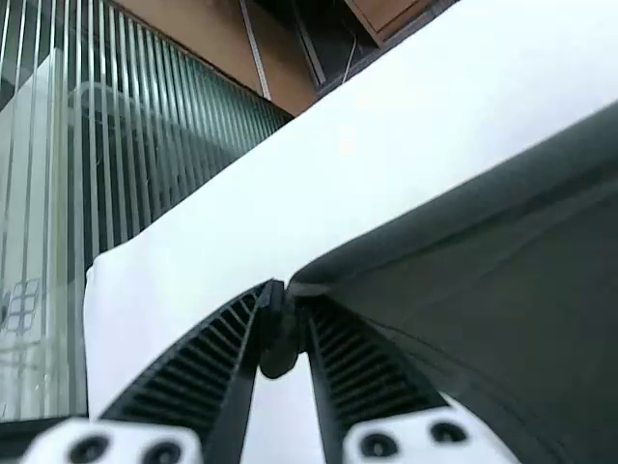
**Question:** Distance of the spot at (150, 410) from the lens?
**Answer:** Approximately 8.2 cm

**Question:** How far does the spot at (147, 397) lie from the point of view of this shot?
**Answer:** Approximately 8.4 cm

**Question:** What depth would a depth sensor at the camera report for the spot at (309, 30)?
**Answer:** Approximately 192.4 cm

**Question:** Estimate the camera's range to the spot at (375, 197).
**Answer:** Approximately 34.3 cm

